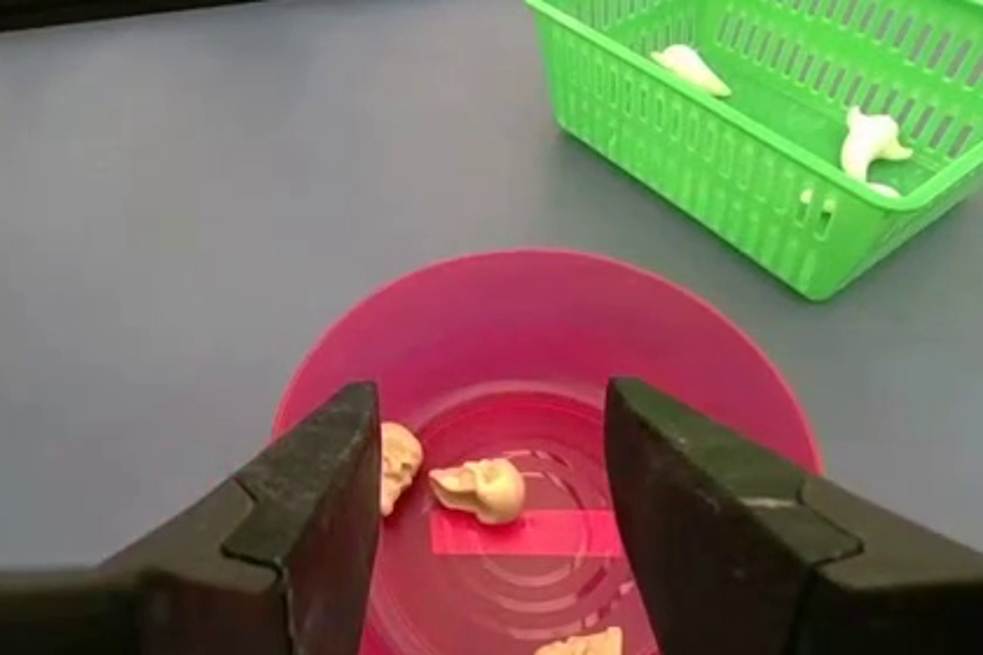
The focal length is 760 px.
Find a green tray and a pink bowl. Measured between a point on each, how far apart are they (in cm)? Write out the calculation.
Green tray: at (820, 52), depth ≈ 29.5 cm
Pink bowl: at (551, 466), depth ≈ 20.8 cm
Difference in the image plane ≈ 18.7 cm
Depth difference = 29.5 − 20.8 = 8.7 cm
Total distance = √(difference in the image plane² + depth difference²) = √(18.7² + 8.7²) = 20.6 cm
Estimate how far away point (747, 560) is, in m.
0.068
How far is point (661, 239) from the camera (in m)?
0.267
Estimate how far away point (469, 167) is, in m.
0.303
